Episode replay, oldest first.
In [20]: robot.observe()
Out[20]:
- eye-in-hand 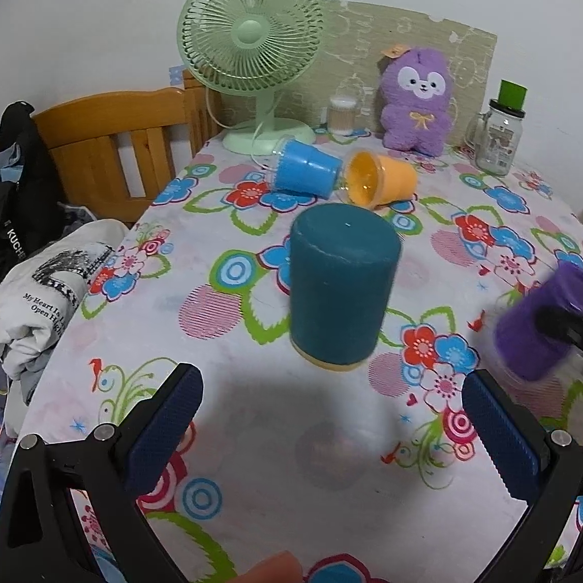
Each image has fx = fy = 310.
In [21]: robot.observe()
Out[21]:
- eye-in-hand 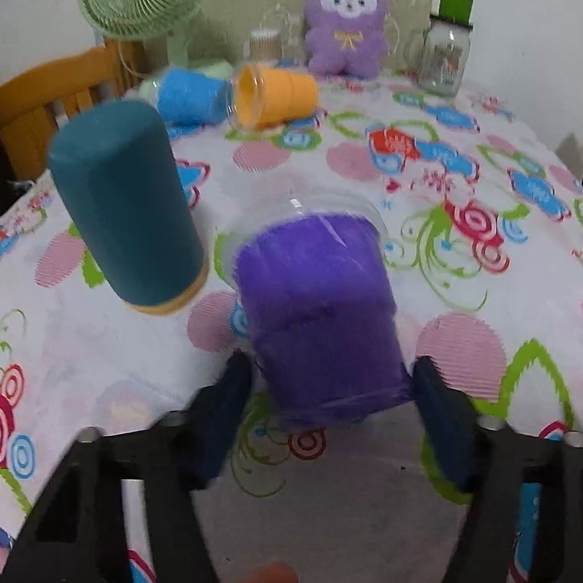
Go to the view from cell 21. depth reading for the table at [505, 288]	19 cm.
